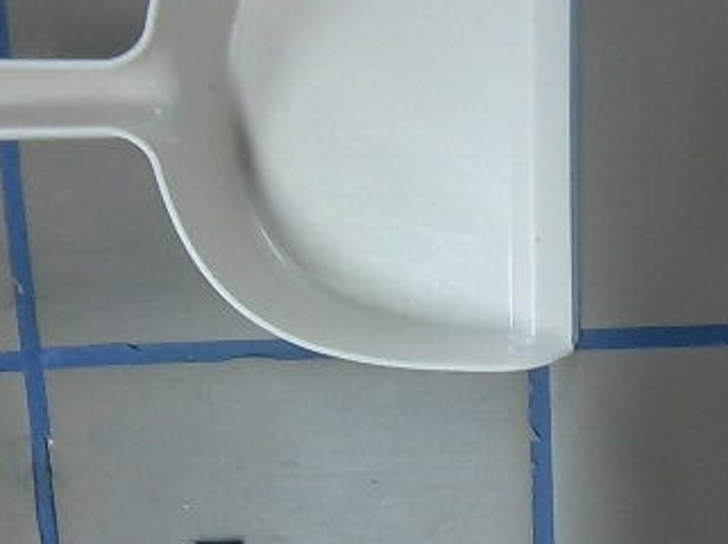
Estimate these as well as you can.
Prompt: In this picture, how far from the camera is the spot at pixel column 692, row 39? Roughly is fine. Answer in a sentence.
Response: The estimated depth of the spot at pixel column 692, row 39 from the camera is 454 mm.

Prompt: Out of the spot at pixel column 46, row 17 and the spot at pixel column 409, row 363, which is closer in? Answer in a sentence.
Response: In this photo, of the spot at pixel column 46, row 17 and the spot at pixel column 409, row 363, the one closer to the camera is the spot at pixel column 409, row 363.

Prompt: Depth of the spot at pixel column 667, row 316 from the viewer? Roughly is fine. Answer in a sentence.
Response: The camera's distance to the spot at pixel column 667, row 316 comes out to 460 mm.

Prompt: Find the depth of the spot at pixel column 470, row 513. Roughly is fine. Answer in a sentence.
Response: The spot at pixel column 470, row 513 is at a depth of 479 mm.

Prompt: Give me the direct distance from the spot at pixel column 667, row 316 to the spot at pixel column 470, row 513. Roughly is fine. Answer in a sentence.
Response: The vector from the spot at pixel column 667, row 316 to the spot at pixel column 470, row 513 has a length of 128 mm.

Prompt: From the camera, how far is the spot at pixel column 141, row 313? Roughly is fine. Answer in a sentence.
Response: The range from the camera to the spot at pixel column 141, row 313 is 501 mm.

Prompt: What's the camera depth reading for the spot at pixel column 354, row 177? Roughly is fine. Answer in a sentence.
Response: Relative to the camera, the spot at pixel column 354, row 177 sits at a depth of 486 mm.

